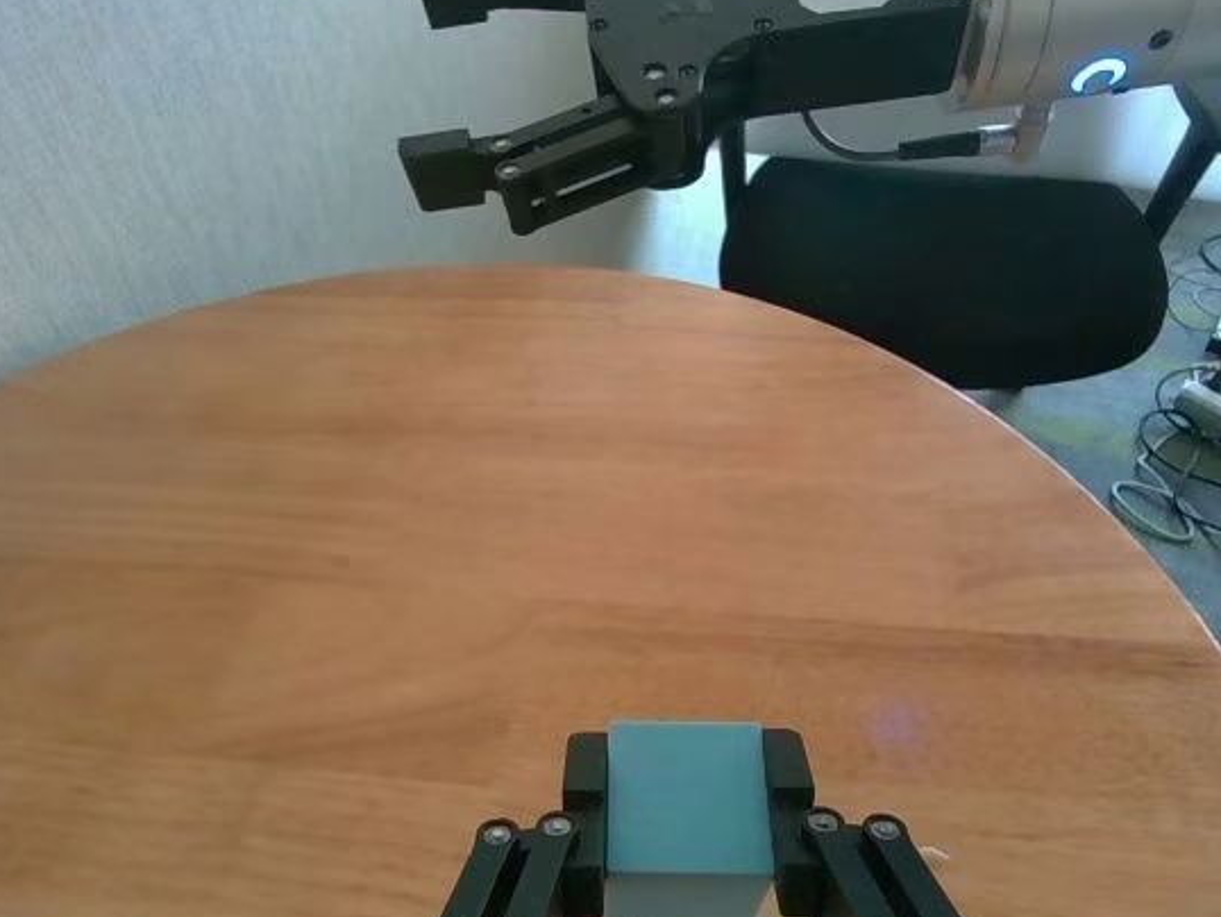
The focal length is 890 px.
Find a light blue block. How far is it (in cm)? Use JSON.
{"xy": [688, 854], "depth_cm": 15.2}
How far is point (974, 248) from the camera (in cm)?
111.5
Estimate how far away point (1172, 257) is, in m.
1.881
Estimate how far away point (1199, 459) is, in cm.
144.0
